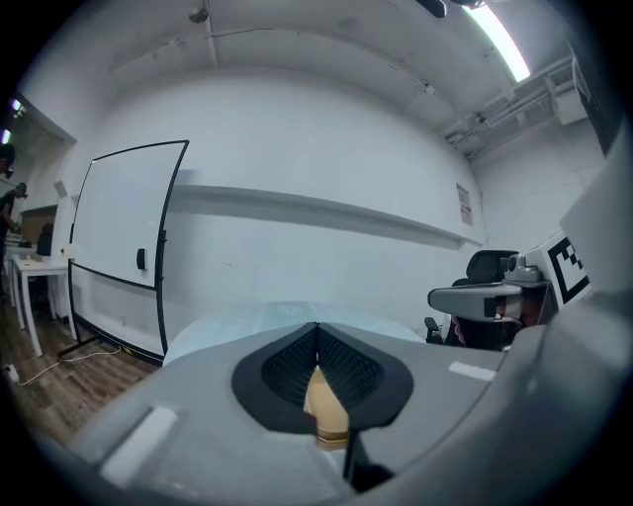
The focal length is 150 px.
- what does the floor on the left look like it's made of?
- wood or wood-look planks
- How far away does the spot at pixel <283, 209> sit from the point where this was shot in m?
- The camera is 1.096 m from the spot at pixel <283, 209>.
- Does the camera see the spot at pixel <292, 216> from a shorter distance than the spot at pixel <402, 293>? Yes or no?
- Yes.
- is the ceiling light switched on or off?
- the ceiling light is switched on.
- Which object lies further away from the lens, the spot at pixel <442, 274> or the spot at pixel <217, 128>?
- The spot at pixel <442, 274>, by depth.
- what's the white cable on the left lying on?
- the floor
